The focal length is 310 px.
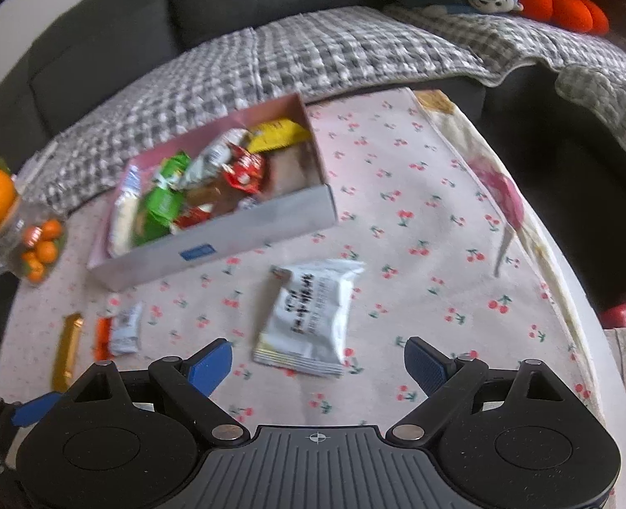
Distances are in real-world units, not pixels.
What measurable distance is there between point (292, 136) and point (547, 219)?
48.4cm

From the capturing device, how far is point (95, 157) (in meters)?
0.398

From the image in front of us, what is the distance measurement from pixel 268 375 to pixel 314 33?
1.854 feet

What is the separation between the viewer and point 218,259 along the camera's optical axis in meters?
0.268

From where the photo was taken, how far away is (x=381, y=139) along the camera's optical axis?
0.315 metres

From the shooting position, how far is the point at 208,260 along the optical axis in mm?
268

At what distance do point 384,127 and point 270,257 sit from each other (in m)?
0.203

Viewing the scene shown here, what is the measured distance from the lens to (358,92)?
37.2 centimetres

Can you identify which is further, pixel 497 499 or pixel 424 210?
pixel 424 210

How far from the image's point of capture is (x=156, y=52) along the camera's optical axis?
66.4cm

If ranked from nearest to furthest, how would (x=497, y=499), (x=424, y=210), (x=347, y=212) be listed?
(x=497, y=499) → (x=424, y=210) → (x=347, y=212)

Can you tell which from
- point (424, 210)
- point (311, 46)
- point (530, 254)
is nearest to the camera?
point (530, 254)

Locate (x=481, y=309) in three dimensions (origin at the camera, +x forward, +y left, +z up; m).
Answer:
(0.186, -0.115, -0.037)

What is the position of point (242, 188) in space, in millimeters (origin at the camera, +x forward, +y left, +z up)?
(285, 67, 63)

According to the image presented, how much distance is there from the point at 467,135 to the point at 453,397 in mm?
309

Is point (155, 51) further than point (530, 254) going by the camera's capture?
Yes

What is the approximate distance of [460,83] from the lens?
1.185 feet

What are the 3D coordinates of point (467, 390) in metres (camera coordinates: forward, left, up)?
(0.068, -0.041, -0.035)

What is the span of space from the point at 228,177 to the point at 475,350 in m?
0.253

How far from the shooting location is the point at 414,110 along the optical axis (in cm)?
33.7

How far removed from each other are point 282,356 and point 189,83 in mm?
443

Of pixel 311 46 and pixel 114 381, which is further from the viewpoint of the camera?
pixel 311 46

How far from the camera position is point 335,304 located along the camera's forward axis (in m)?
0.200
